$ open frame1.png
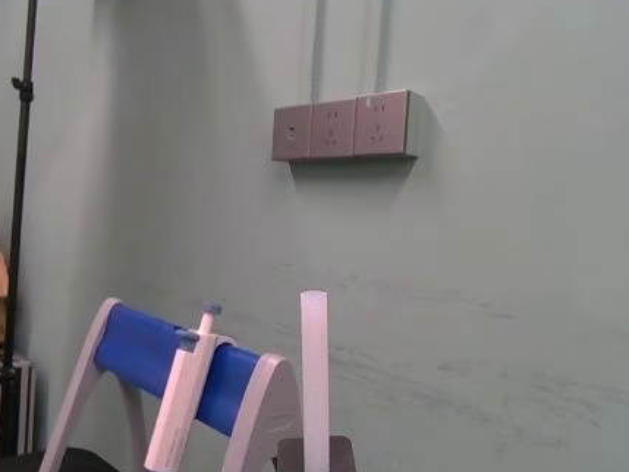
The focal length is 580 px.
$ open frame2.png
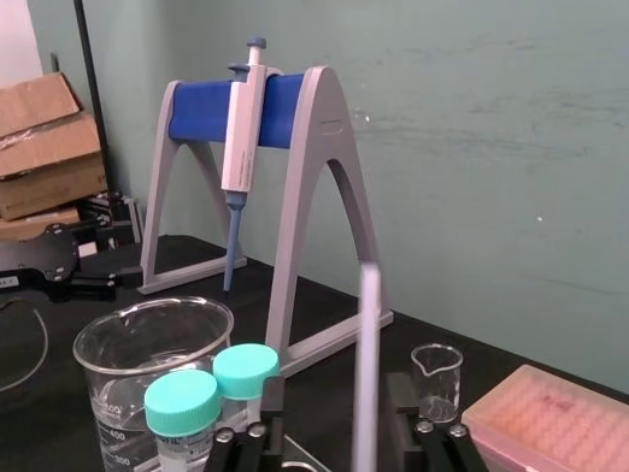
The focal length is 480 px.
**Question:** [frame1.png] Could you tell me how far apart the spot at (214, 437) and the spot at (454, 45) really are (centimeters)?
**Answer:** 79

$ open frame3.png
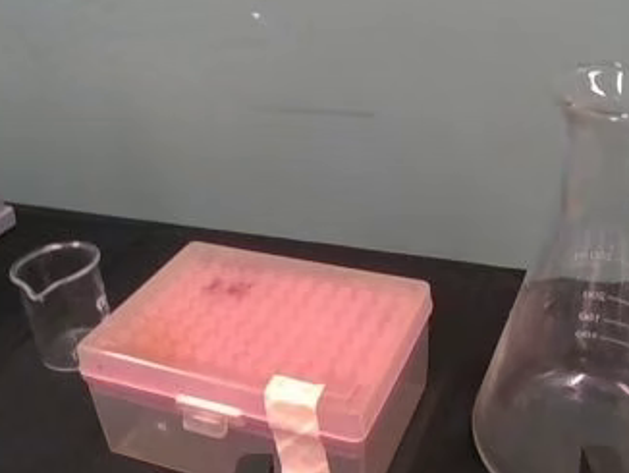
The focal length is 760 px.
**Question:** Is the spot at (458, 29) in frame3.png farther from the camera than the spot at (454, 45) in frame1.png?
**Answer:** no

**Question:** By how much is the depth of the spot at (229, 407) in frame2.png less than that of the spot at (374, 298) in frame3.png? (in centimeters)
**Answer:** 7

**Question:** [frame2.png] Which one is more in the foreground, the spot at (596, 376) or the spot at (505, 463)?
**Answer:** spot at (505, 463)

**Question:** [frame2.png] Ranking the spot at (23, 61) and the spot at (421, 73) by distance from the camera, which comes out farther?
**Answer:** spot at (23, 61)

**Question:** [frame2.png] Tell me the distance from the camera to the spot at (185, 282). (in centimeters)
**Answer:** 67

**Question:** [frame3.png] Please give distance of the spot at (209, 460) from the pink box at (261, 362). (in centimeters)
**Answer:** 4

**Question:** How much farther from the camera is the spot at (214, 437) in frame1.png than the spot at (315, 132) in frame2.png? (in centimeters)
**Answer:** 67

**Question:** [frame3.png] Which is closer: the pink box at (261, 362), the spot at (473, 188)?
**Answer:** pink box at (261, 362)

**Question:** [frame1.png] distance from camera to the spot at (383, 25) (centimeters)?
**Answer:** 86

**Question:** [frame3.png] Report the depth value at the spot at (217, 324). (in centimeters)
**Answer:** 30

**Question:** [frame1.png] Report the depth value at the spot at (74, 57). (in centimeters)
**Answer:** 158

